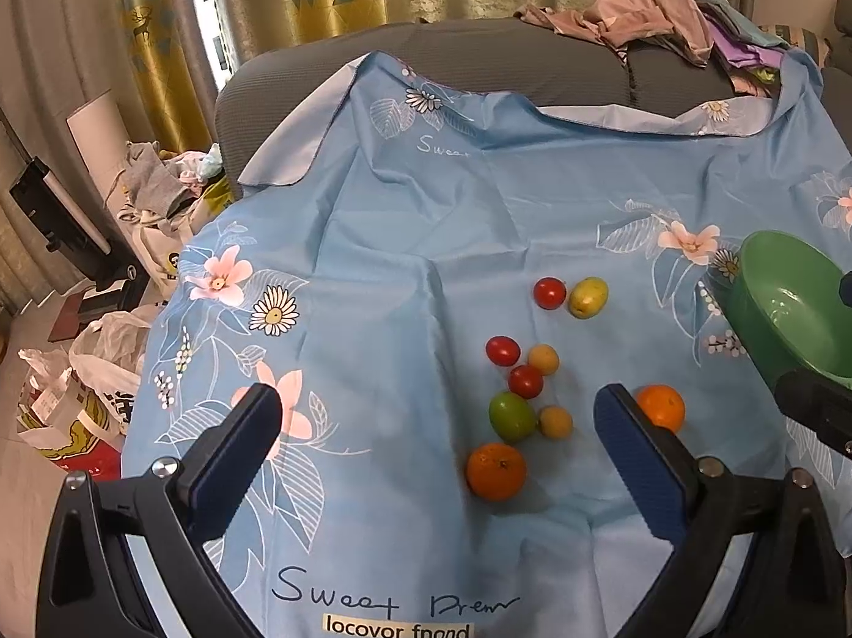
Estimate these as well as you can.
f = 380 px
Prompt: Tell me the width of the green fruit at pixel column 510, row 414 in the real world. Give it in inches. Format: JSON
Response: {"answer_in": 1.3}

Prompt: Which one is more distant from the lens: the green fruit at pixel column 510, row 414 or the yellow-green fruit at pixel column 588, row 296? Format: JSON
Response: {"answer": "yellow-green fruit"}

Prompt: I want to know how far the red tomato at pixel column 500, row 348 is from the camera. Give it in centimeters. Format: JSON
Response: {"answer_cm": 31.0}

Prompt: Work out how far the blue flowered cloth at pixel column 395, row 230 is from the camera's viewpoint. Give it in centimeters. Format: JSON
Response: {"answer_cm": 44.7}

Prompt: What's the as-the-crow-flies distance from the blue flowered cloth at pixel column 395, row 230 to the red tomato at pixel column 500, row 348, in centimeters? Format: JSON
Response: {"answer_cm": 20.9}

